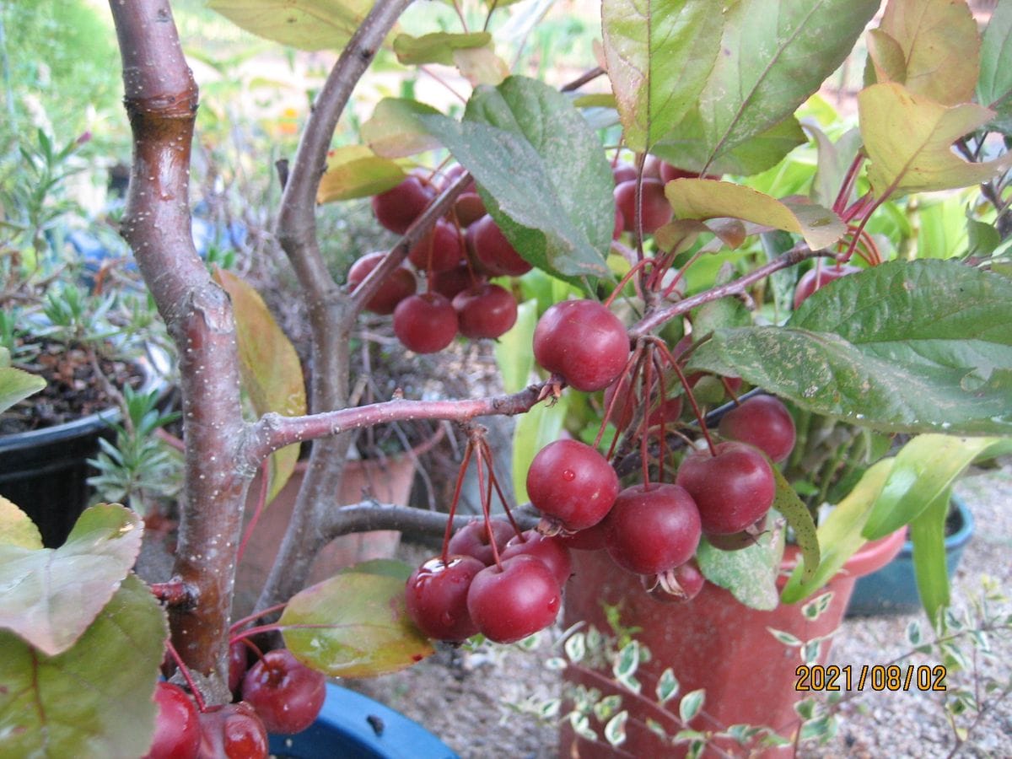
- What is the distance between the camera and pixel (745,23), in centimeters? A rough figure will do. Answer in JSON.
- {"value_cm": 53}
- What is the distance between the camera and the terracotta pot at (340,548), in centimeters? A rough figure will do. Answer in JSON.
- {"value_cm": 98}
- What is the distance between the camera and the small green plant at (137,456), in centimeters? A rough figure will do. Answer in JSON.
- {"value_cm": 76}
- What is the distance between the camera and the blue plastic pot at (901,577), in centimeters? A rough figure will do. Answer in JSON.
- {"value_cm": 107}
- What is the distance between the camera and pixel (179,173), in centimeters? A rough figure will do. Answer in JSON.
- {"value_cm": 52}
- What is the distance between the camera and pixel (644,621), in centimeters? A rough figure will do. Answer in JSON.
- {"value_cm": 79}
